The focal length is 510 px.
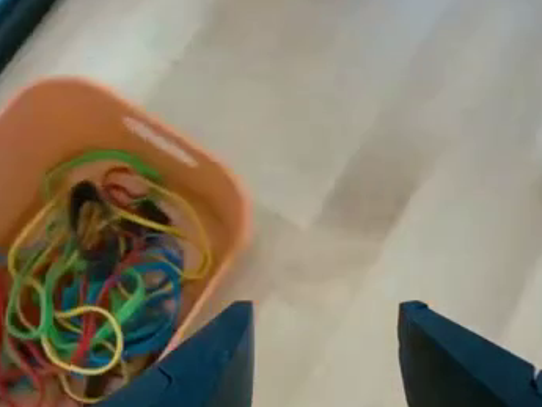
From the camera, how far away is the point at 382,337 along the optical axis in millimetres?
315

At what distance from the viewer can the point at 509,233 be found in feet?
1.108

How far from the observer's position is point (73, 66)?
36.1 centimetres

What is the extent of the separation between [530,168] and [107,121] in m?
0.279

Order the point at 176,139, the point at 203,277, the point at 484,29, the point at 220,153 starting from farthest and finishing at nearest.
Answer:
the point at 484,29 > the point at 220,153 > the point at 203,277 > the point at 176,139

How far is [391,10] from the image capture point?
383 millimetres

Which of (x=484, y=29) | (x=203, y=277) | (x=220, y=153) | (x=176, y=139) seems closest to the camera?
(x=176, y=139)

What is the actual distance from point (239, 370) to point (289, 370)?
0.238 m

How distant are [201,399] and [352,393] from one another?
10.44 inches

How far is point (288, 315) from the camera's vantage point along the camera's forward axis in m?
0.317

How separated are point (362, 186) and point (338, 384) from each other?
0.129 m

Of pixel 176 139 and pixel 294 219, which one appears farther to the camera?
pixel 294 219

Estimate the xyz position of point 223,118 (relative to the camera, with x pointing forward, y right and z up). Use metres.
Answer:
(0.354, -0.033, 0.058)

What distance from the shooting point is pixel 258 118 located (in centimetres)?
35.5

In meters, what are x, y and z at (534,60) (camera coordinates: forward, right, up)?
(0.376, 0.191, 0.103)

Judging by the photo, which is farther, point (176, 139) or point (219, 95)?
point (219, 95)

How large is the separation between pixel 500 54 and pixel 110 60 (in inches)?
10.99

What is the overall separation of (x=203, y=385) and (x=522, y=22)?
1.326 ft

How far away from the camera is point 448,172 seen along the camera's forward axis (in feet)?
1.144

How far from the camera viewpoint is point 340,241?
1.089ft

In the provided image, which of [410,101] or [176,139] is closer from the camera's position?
[176,139]

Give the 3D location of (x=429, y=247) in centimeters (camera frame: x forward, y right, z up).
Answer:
(33.3, 10.4, -2.9)

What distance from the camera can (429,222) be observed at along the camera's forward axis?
0.338 metres
